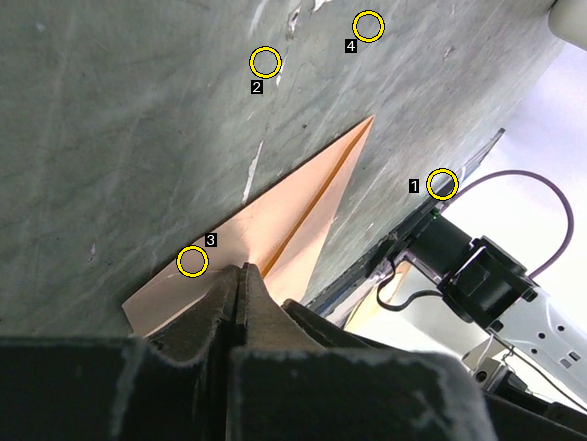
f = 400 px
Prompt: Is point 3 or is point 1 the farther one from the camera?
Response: point 1

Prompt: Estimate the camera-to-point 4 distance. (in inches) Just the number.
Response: 4.3

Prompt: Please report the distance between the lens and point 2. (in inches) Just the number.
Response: 3.3

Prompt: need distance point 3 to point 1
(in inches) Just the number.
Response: 18.3

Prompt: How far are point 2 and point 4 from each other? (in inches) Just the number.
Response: 1.6

